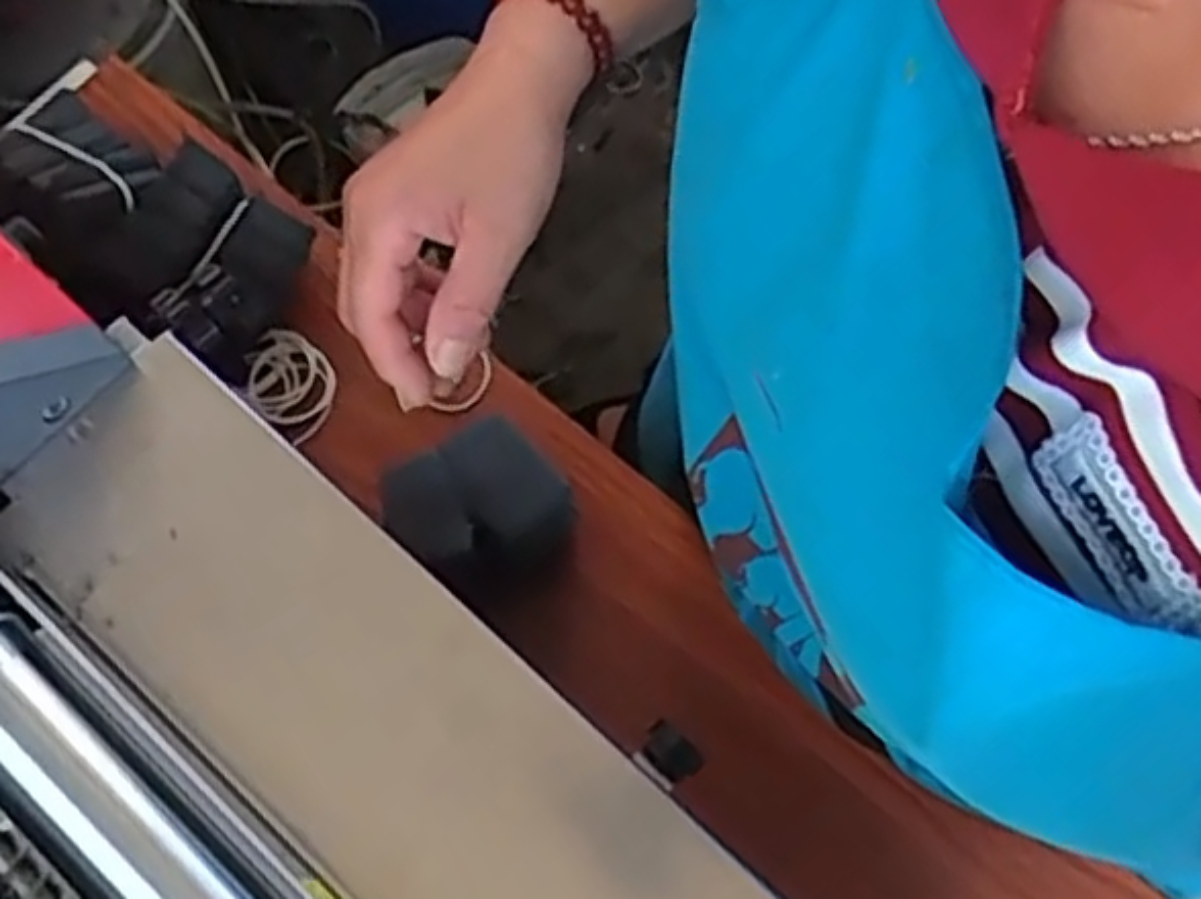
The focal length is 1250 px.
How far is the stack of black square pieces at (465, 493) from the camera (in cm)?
61.5
